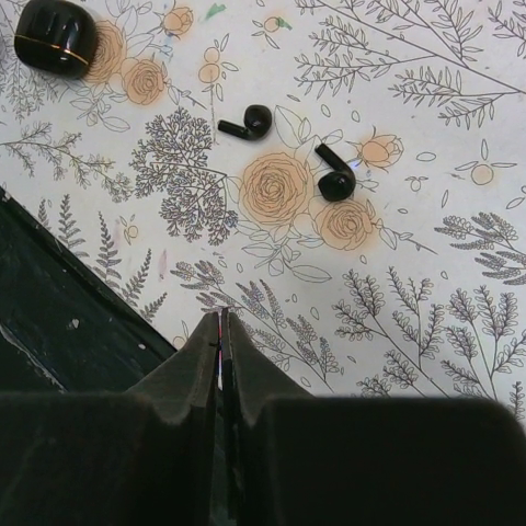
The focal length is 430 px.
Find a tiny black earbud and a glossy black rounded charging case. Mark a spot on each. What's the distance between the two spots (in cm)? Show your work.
Tiny black earbud: pixel (259, 115), depth ≈ 22.4 cm
Glossy black rounded charging case: pixel (56, 32), depth ≈ 25.4 cm
Gap across the image ≈ 13.3 cm
Depth gap = 25.4 - 22.4 = 3.0 cm
Total distance = √(gap across the image² + depth gap²) = √(13.3² + 3.0²) = 13.6 cm
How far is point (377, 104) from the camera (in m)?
0.21
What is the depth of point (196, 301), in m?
0.25
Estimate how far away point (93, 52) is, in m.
0.27
